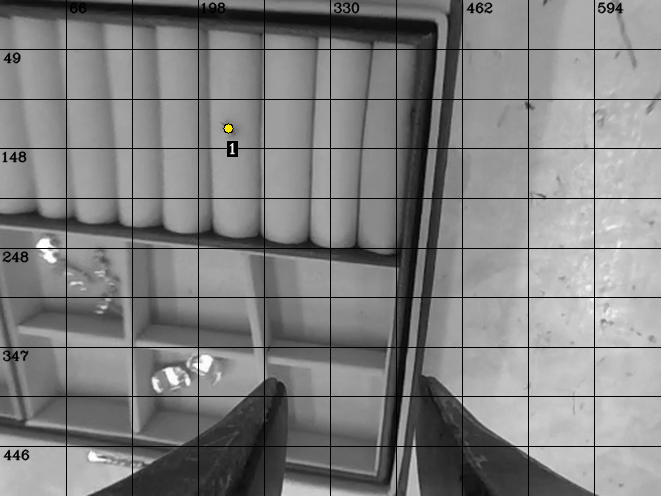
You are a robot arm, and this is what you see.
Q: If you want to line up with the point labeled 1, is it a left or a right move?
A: left
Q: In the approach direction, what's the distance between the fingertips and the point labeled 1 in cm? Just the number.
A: 7.9
